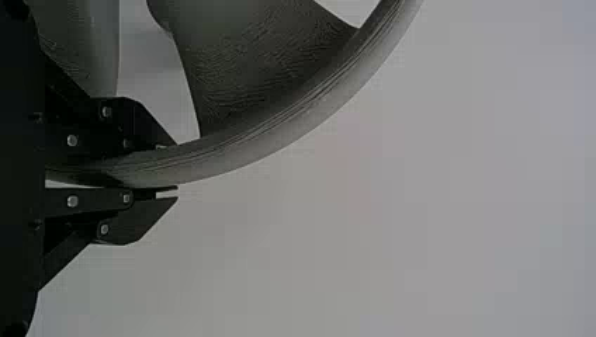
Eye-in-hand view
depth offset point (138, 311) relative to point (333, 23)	0.149 m
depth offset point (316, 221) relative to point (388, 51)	0.175 m
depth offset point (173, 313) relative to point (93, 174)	0.162 m
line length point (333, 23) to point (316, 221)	0.193 m
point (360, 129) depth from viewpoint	0.292 m
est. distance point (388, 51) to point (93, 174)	0.120 m
